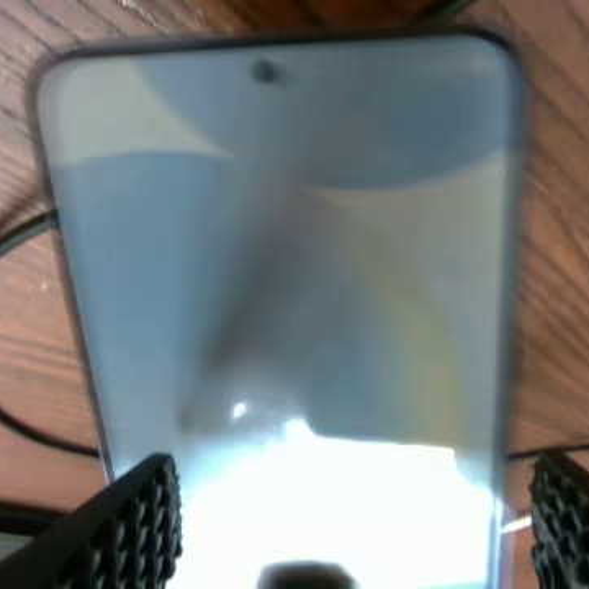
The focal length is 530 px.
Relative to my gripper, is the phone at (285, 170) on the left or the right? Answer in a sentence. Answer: For alignment with the phone at (285, 170), the direction of travel is left.
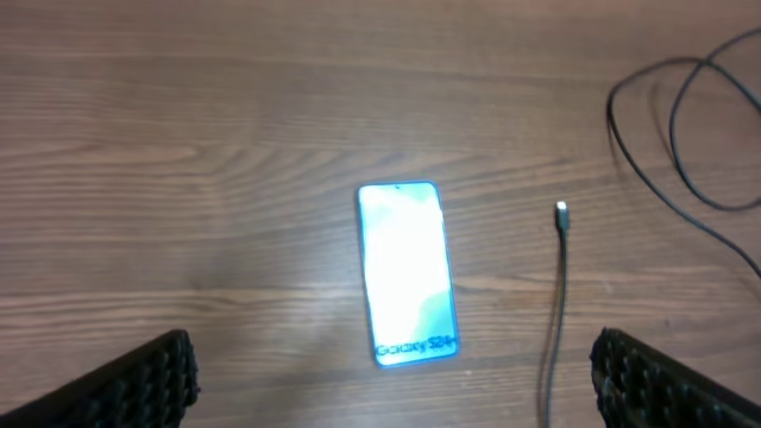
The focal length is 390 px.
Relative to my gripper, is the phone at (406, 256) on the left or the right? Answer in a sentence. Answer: For alignment with the phone at (406, 256), the direction of travel is right.
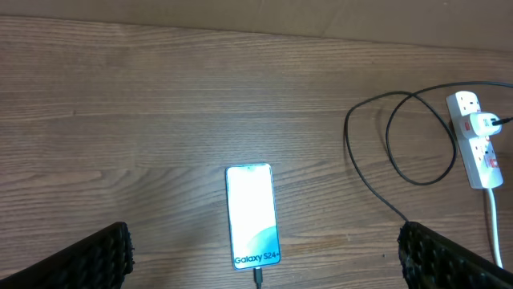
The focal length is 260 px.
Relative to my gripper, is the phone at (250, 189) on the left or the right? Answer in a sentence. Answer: For alignment with the phone at (250, 189), the direction of travel is left.
